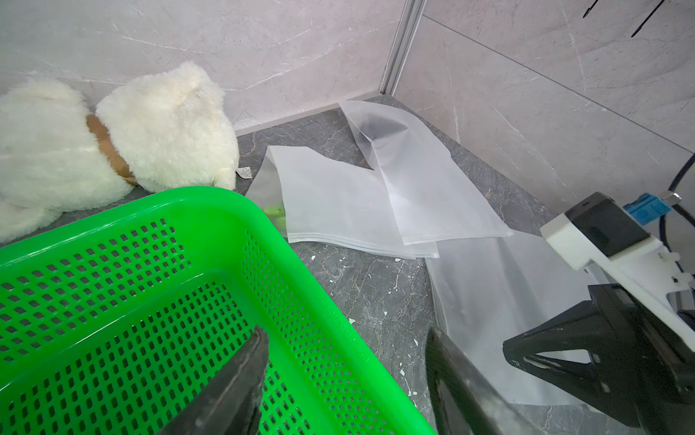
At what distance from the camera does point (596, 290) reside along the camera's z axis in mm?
196

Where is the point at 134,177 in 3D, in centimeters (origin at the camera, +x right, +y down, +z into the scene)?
(-25.6, -3.4, 29.3)

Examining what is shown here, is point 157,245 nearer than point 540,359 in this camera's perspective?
No

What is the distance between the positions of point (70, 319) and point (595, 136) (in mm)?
818

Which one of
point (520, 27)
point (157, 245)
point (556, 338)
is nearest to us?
point (556, 338)

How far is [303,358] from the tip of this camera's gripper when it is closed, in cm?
15.8

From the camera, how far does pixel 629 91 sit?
436 mm

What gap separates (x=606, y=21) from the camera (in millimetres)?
422

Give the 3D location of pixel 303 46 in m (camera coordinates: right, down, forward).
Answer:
(-0.083, -0.288, 0.467)

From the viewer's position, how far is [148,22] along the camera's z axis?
0.299 metres

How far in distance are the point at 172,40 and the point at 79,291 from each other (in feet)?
0.985

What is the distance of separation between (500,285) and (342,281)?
0.246 metres

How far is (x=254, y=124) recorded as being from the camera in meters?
0.483

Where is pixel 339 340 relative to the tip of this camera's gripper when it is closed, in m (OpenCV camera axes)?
(-0.006, 0.041, 0.085)

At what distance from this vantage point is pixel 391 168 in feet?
1.360

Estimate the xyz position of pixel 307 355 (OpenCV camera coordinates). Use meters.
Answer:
(-0.035, 0.123, 0.218)

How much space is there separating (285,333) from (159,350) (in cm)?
11.5

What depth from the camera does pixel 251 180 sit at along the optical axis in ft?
1.259

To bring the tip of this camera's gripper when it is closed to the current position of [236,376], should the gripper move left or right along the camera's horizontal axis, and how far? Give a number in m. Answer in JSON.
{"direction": "left", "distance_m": 0.034}

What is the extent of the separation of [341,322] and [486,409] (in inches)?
5.19

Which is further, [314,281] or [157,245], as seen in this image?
[157,245]

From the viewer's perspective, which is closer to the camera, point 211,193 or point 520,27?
point 211,193

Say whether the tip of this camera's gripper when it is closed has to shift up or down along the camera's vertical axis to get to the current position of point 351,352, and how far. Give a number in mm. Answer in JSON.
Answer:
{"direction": "down", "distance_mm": 47}

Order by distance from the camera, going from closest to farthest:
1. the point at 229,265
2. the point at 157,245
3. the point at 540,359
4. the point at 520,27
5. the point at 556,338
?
the point at 556,338
the point at 540,359
the point at 157,245
the point at 229,265
the point at 520,27

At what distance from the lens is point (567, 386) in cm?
18.9

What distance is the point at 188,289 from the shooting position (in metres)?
0.264

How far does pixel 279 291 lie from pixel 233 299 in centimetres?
8.1
